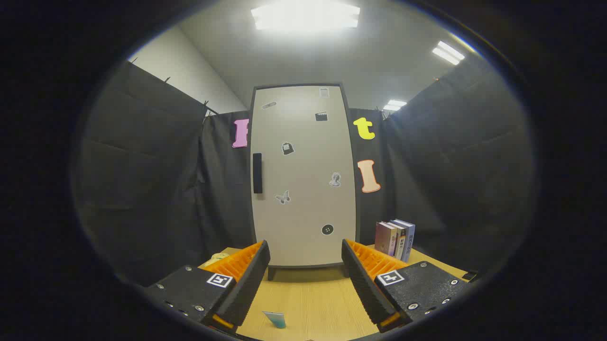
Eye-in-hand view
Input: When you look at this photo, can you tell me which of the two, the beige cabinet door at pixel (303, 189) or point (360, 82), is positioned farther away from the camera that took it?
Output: point (360, 82)
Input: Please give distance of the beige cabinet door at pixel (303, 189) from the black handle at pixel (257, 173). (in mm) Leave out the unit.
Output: 160
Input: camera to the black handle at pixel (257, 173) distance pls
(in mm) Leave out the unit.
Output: 477
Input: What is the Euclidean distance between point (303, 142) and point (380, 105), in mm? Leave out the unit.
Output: 3569
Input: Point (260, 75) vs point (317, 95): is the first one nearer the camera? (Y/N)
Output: N
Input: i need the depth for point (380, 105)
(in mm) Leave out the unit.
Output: 3044
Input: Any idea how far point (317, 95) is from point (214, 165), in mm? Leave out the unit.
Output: 1057
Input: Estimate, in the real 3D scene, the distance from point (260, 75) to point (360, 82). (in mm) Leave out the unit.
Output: 1771
